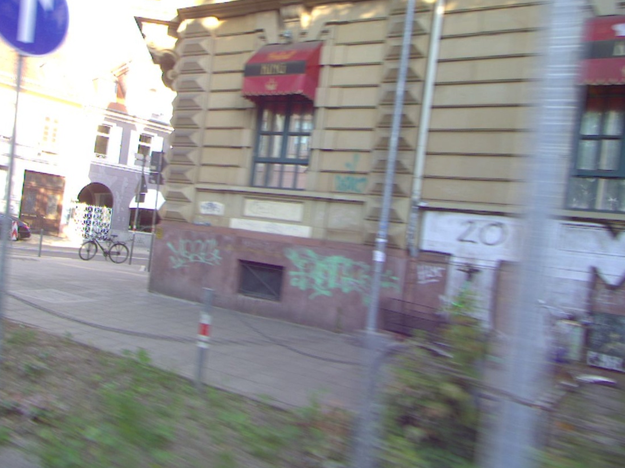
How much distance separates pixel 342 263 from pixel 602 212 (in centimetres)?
336

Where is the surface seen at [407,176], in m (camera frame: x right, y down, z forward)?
(1.33, -0.77, 8.05)

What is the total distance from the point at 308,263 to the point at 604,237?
3.90 metres

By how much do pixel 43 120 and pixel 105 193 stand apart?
7.57 m

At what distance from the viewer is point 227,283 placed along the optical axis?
921 cm

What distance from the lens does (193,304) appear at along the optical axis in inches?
356

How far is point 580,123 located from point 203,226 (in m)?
8.10

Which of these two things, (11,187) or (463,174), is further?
(11,187)

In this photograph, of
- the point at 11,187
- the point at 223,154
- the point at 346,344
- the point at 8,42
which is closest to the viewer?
the point at 8,42

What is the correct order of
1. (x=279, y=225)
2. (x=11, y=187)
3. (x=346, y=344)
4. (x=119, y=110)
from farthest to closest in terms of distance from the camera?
(x=119, y=110) → (x=11, y=187) → (x=279, y=225) → (x=346, y=344)

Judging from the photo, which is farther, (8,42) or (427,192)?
(427,192)

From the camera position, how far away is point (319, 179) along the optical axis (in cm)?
876

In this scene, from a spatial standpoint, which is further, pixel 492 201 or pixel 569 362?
pixel 492 201

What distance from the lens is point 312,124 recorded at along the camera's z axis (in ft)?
29.7

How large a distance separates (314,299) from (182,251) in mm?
2709

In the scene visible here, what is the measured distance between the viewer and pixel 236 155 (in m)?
9.55

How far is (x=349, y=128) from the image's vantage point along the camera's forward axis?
866 centimetres

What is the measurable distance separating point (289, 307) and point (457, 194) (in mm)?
2955

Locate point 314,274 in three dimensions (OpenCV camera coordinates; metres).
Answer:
(0.01, 0.59, 8.52)

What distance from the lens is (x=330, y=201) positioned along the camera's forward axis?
8710 millimetres

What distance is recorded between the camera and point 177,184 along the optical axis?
9.95 meters

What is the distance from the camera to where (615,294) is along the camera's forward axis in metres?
6.89

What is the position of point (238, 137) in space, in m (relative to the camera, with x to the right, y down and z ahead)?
(-1.28, -1.59, 9.51)
